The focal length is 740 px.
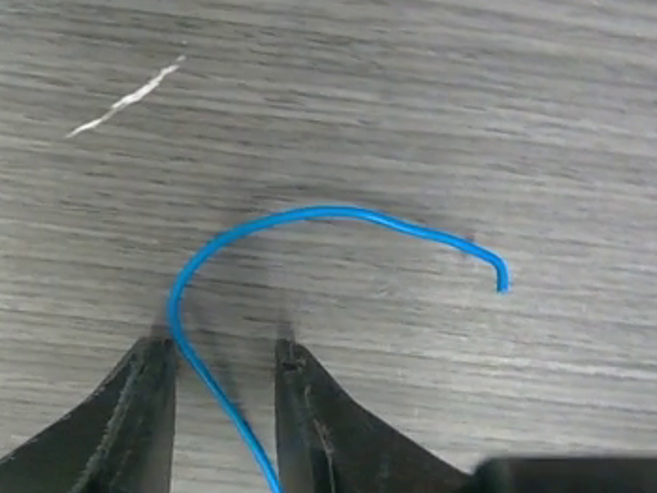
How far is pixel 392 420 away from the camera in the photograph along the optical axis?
0.158 m

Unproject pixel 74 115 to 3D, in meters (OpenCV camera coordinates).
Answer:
(-0.047, -0.024, 0.133)

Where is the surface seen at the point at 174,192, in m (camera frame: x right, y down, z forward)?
(-0.030, -0.010, 0.139)

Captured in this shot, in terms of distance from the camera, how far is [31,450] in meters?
0.085

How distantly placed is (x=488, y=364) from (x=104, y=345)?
0.079 metres

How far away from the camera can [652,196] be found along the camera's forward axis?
150mm

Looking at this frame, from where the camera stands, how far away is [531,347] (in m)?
0.157

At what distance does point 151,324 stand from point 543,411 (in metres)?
0.084

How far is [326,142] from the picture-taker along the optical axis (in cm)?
14.0

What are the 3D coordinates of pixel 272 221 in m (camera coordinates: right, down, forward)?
(-0.011, -0.005, 0.142)

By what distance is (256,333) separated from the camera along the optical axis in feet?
0.490

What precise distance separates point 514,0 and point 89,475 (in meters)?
0.107

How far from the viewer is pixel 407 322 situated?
0.152 meters

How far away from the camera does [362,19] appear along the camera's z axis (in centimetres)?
13.4

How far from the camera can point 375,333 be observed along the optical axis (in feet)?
0.499

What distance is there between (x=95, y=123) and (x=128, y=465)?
73 mm

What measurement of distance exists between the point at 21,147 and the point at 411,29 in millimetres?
75

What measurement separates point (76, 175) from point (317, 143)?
0.150ft
